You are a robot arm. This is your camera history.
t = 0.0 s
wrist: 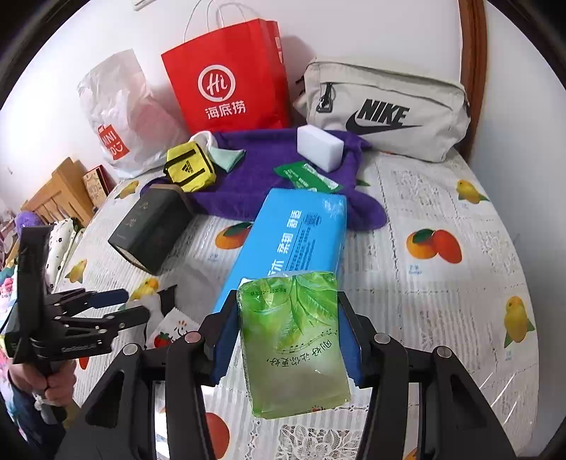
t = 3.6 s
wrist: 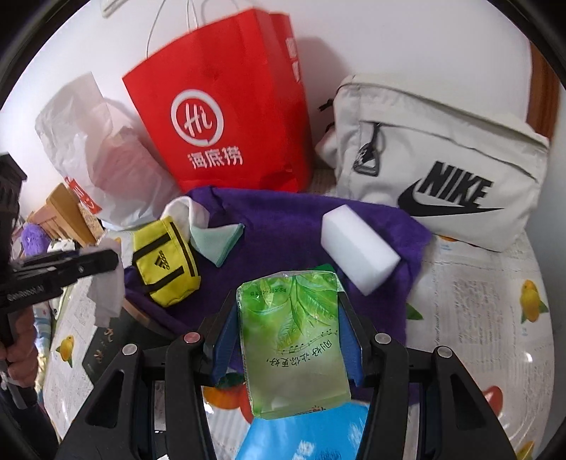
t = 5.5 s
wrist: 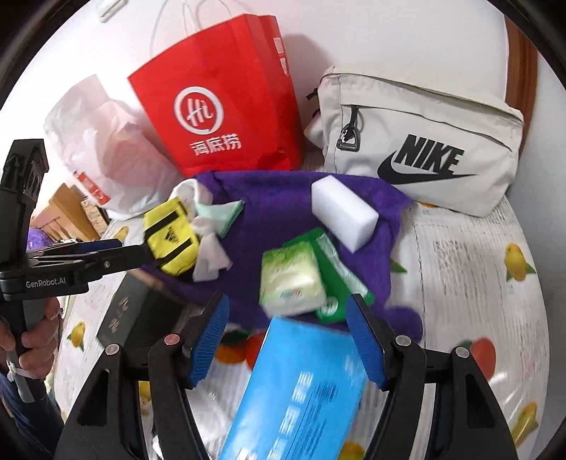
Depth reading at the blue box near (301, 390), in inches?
5.0
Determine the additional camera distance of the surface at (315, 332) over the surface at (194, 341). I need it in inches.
3.1
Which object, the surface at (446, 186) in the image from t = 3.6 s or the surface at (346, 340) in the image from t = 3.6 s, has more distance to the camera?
surface at (446, 186) in the image from t = 3.6 s
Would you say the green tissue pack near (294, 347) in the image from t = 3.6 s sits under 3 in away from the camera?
no
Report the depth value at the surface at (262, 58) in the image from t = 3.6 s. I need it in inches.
6.4
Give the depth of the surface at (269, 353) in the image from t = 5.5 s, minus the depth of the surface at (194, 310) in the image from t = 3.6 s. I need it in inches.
-3.0
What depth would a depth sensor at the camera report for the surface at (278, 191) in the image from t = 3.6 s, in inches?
11.4
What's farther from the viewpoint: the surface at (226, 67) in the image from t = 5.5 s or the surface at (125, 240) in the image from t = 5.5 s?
surface at (125, 240) in the image from t = 5.5 s
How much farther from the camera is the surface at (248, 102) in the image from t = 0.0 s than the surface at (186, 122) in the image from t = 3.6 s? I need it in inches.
5.0
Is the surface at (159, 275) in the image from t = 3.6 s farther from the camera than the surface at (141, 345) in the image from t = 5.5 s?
yes
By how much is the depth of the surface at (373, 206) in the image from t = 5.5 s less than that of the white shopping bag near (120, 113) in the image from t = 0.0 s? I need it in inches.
1.7
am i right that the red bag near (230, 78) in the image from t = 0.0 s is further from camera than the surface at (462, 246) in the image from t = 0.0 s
yes
